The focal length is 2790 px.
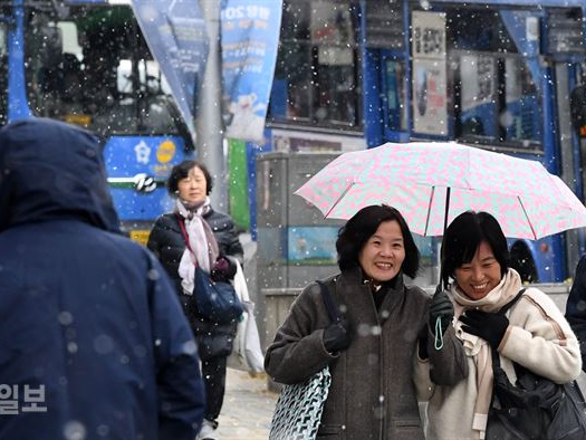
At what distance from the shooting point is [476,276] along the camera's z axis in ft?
31.4

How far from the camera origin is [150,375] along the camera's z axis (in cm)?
628

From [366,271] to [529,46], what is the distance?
26359 mm

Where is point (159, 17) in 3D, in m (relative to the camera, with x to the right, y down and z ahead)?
(-1.32, -2.00, 27.59)

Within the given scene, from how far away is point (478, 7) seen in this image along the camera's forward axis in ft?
118

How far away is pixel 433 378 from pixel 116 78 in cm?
2745

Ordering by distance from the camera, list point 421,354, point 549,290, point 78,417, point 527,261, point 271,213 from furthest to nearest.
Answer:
point 527,261 → point 271,213 → point 549,290 → point 421,354 → point 78,417

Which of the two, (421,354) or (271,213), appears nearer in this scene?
(421,354)

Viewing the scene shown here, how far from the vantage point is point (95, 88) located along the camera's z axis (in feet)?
119

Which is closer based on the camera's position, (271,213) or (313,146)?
(271,213)

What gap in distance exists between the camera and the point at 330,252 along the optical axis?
24803mm

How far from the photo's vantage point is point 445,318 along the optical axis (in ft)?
30.3

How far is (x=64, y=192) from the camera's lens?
20.2ft

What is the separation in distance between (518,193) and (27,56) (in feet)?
86.9

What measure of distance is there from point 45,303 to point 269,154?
744 inches

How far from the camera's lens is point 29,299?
6.09 m

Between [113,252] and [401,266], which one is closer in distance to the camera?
[113,252]

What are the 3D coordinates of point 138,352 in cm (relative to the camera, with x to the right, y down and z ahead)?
(-34, 30, 623)

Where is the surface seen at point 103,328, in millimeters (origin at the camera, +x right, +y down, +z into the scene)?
(-419, 240, 6169)

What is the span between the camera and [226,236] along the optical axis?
17.0 m

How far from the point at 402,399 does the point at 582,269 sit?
1176 mm

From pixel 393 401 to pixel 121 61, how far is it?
27.5 m

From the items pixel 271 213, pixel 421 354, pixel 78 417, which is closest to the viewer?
pixel 78 417
